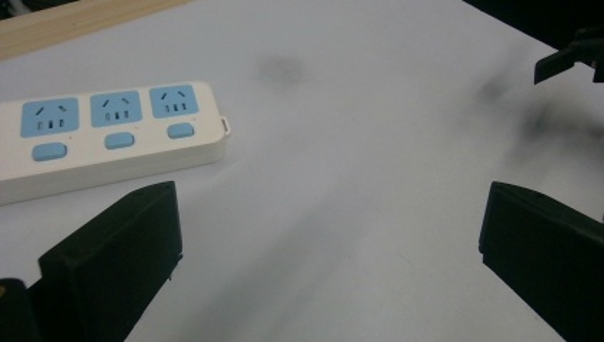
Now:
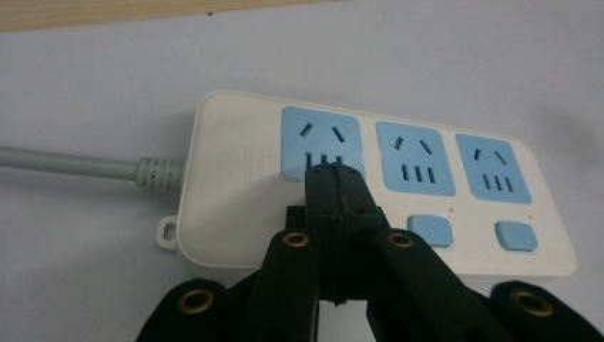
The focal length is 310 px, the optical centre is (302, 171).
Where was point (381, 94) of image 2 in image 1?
[131, 82]
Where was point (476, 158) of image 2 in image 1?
[162, 98]
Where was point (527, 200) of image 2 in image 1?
[195, 111]
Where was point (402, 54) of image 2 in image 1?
[150, 53]
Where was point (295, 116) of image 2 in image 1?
[32, 106]
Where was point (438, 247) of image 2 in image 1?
[124, 147]
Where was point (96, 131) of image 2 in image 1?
out of view
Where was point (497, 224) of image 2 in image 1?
[169, 127]
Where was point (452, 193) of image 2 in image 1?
[139, 119]
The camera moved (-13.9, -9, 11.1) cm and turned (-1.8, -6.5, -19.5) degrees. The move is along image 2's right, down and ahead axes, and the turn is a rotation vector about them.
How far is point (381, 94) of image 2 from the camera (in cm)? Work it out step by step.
Same point in image 1: (131, 82)
Lens distortion: small
Corrected for the turn = (131, 82) rotated by (1.8, 6.5, 19.5) degrees = (211, 31)
Shift in x = 211 − 381 = -170 px
Pixels from centre = 211 − 302 = -91 px
Depth = (focal length × move right − pixels from centre × move ahead) ÷ shift = (310 × (-13.9) − (-91) × 11.1) ÷ (-170) = (-4309 − (-1010.1)) ÷ (-170) = -3298.9 ÷ (-170) = 19.4 cm
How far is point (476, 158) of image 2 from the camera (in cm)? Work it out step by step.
Same point in image 1: (162, 98)
Lens distortion: small
Corrected for the turn = (162, 98) rotated by (1.8, 6.5, 19.5) degrees = (233, 55)
Shift in x = 233 − 476 = -243 px
Pixels from centre = 233 − 302 = -69 px
Depth = (focal length × move right − pixels from centre × move ahead) ÷ shift = (310 × (-13.9) − (-69) × 11.1) ÷ (-243) = (-4309 − (-765.9)) ÷ (-243) = -3543.1 ÷ (-243) = 14.6 cm
